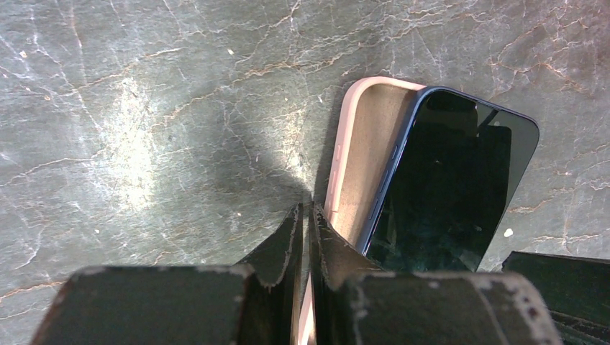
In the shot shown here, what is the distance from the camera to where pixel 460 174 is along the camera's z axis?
0.508ft

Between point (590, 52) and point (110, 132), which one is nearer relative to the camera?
point (110, 132)

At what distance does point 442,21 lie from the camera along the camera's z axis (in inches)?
5.74

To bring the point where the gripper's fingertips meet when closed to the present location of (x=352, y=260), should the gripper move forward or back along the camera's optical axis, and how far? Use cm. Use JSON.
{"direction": "back", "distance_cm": 6.7}

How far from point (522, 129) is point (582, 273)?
0.073m

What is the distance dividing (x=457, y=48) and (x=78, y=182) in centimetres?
17.9

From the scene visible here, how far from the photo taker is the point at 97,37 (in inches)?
4.31

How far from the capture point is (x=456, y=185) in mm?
156

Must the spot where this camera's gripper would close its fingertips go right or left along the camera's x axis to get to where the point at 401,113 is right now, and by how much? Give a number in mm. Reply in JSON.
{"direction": "right", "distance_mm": 46}

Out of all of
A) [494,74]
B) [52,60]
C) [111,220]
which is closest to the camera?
[52,60]

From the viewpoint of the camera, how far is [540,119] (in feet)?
0.594

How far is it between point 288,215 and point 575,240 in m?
0.228

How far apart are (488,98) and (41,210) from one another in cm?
21.3

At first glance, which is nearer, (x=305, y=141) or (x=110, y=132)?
(x=110, y=132)

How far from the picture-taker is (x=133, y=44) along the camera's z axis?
11.3 centimetres

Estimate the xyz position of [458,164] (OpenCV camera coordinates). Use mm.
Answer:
(73, -4, 153)

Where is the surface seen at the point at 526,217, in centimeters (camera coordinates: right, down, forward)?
(14.2, 2.9, 20.2)

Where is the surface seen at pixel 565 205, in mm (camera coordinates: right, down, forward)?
(174, 22, 210)

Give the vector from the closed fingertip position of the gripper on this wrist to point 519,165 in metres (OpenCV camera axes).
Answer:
(0.115, -0.023, 0.017)

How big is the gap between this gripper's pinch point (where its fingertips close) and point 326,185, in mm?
16

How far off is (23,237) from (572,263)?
239mm

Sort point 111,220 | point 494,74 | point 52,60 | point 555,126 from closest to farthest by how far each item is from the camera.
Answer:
point 52,60
point 111,220
point 494,74
point 555,126

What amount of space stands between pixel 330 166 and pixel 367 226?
35mm

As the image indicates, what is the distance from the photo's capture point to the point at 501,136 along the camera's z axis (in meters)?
0.156

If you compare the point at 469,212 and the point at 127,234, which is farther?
the point at 469,212

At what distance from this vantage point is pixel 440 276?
0.109 ft

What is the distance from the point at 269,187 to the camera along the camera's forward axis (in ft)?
0.474
